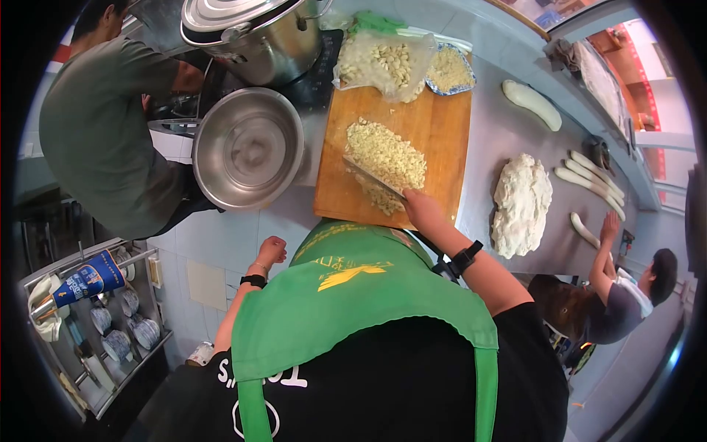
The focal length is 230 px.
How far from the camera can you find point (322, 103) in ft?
1.96

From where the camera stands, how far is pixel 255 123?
573mm

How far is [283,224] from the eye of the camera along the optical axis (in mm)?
1351

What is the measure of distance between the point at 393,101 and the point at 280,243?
51.8cm

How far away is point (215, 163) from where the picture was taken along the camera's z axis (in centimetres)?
55.6

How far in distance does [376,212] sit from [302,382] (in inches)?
21.03

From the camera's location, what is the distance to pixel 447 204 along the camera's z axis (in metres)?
0.66

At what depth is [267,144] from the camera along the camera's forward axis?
59.8cm

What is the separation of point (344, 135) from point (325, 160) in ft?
0.29

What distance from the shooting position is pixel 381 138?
0.60m

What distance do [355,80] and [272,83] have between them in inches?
8.97

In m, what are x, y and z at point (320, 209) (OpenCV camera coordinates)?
(-0.109, -0.034, 0.639)

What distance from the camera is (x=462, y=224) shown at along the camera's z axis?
715 millimetres

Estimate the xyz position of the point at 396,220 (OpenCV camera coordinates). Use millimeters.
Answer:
(113, -4, 665)

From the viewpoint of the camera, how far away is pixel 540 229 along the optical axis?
618 millimetres

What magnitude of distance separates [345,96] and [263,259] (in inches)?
19.85

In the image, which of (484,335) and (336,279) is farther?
(336,279)

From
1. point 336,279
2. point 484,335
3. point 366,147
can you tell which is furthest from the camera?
point 366,147

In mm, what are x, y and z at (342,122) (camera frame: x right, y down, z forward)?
(-45, -281, 598)

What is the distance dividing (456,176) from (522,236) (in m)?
0.32

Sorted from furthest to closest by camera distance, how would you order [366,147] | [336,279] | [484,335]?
[366,147]
[336,279]
[484,335]

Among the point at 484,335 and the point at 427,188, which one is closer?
the point at 484,335
